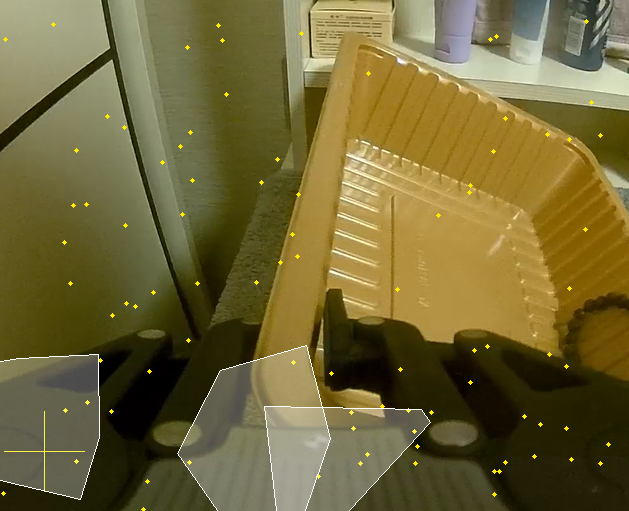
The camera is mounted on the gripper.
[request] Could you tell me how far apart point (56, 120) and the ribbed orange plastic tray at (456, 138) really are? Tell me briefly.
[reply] ~29.5cm
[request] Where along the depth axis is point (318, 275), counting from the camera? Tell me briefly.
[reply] About 12.8cm from the camera.
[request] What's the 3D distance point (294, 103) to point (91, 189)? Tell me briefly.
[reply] Looks like 18.8cm.
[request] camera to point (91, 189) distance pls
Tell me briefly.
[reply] 36.7cm from the camera.
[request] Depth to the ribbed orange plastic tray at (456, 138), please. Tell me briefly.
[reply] 30.6cm or so.
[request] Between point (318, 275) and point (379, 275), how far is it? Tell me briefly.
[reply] Close to 11.4cm.
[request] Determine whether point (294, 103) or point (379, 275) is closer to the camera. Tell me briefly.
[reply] Point (379, 275), by the look of it.
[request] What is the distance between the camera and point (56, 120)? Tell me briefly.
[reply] I'd estimate 30.7cm.
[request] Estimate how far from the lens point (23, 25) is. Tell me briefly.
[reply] It's about 24.8cm away.
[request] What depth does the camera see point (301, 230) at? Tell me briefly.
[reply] 14.0cm.
